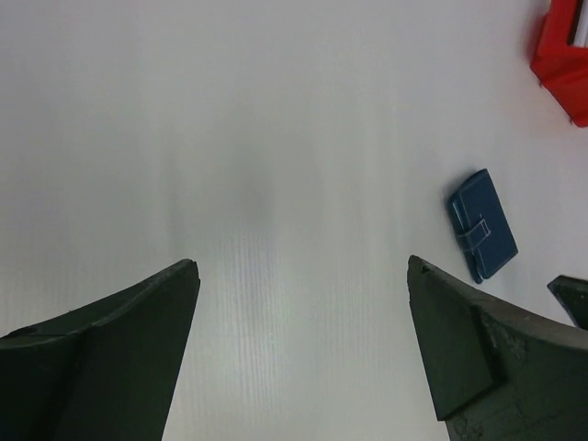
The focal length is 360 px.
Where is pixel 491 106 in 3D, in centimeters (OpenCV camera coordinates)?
(23.2, -13.9, 42.9)

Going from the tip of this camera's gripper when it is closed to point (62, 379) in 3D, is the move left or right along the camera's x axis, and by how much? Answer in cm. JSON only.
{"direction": "left", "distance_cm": 4.5}

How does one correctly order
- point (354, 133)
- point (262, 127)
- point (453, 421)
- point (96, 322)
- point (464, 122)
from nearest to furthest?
point (96, 322)
point (453, 421)
point (262, 127)
point (354, 133)
point (464, 122)

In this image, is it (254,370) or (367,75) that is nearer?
(254,370)

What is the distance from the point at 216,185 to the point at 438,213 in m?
0.234

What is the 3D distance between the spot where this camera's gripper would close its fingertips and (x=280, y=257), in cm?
13.1

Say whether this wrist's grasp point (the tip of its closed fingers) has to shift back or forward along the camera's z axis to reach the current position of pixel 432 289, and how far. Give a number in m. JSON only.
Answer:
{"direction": "back", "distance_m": 0.031}

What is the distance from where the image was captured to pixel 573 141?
529mm

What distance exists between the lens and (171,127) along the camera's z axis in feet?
0.801

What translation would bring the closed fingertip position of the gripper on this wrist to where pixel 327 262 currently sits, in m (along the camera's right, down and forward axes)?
(0.023, 0.015, 0.151)

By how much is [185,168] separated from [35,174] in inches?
3.36

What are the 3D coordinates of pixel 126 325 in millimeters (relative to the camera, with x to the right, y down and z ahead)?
(-43, 26, 89)

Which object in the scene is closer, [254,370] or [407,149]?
[254,370]

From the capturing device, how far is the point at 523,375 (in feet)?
0.229

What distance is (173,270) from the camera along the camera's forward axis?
12.7 cm

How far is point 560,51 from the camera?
17.62 inches

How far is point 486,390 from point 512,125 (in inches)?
18.08

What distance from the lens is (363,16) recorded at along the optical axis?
1.104 feet

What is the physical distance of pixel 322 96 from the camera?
1.008 feet

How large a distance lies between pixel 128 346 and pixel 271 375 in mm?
199

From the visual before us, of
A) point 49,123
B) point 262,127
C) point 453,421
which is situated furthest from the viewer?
point 262,127

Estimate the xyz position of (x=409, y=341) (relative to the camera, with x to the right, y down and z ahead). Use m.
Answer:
(0.105, 0.114, 0.340)

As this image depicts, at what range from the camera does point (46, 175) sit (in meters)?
0.207

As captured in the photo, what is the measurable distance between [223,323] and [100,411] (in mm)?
178

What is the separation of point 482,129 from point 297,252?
0.287 metres

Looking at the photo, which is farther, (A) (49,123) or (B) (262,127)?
(B) (262,127)

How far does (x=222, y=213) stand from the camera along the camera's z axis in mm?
258
